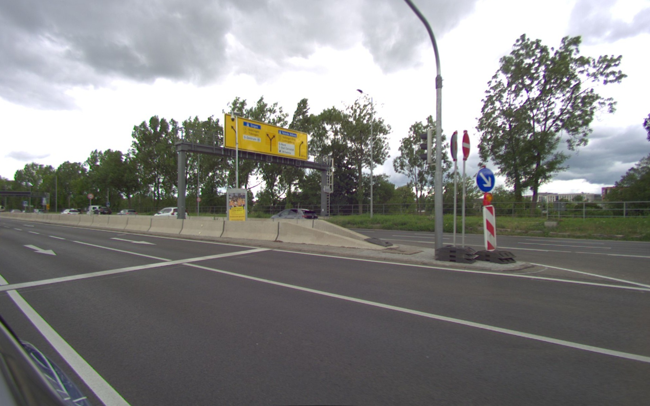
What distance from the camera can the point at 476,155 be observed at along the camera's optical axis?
3275 cm

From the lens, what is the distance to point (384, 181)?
4247 cm

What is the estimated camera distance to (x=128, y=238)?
65.3 ft

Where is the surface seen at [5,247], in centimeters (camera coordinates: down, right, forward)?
(227, -1593, 1713)

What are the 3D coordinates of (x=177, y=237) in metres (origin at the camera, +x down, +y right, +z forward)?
(1.79, -7.31, 17.38)

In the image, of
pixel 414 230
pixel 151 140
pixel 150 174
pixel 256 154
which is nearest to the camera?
pixel 414 230

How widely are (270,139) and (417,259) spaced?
2132 centimetres

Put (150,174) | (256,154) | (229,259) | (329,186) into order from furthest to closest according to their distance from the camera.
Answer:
(150,174) > (329,186) > (256,154) > (229,259)

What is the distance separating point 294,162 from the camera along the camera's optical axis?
100 ft

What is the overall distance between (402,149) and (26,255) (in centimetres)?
3065

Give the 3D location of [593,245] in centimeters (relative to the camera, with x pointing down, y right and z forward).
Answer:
(194, 1251, 1543)

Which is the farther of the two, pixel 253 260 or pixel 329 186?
pixel 329 186

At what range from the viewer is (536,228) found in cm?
2136

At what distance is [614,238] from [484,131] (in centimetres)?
1381

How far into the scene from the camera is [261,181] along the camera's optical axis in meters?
58.5

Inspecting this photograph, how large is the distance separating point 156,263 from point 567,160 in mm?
29804

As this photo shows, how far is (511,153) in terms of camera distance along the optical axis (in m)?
28.8

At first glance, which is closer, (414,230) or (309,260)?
(309,260)

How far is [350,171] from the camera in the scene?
42632mm

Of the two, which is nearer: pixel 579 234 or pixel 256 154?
pixel 579 234

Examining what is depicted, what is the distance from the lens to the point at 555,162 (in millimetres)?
26493

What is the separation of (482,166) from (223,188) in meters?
43.1

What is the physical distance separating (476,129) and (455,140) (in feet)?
92.2
